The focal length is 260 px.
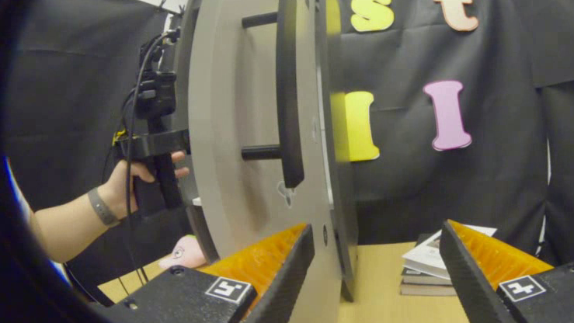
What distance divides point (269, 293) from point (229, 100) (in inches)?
4.57

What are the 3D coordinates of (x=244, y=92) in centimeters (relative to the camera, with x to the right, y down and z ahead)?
(-3.1, -5.1, 16.3)

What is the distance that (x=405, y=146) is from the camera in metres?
0.869

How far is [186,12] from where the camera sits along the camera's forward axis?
1.796 feet

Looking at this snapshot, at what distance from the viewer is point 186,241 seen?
85.8 cm

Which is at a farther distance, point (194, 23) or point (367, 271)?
point (367, 271)

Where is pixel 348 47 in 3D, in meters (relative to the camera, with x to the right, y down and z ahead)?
(0.232, -0.543, 0.922)

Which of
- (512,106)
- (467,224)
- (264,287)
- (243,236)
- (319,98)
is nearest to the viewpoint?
(264,287)

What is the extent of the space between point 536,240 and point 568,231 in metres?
0.231

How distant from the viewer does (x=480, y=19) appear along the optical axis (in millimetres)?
628

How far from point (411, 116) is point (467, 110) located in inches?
9.09

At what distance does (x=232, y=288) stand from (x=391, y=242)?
1.048 meters

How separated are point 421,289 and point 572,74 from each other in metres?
0.949

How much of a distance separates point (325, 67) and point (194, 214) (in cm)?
51.2

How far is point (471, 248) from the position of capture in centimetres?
9.4

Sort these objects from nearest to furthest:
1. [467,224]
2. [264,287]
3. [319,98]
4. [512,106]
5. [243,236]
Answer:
[264,287] < [243,236] < [319,98] < [512,106] < [467,224]

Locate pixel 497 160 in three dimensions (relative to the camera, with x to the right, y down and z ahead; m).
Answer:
(0.793, 0.022, 0.702)

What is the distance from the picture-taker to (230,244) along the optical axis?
5.36 inches

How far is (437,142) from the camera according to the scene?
2.633 ft

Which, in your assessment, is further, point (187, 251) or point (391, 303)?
point (187, 251)

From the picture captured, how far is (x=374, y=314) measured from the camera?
525 mm

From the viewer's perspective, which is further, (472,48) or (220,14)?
(472,48)

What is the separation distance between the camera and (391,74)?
863 millimetres
